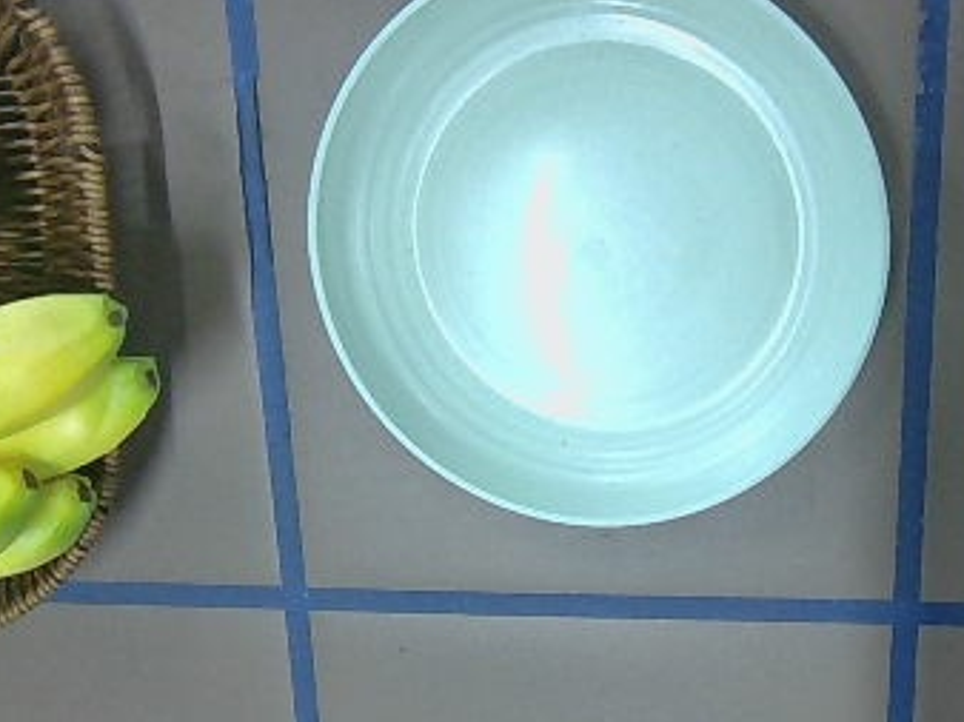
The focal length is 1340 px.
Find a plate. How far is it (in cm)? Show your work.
Location: (603, 224)
Endpoints: (309, 232), (888, 232)
Apparent size = 888 - 309 = 579 px
True size ~ 19.8 cm
Distance from the camera = focal length * true size / apparent size = 1340 * 19.8 / 579 = 45.8 cm
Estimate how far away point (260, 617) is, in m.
0.533
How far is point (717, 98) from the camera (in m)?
0.451
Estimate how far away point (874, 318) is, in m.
0.453
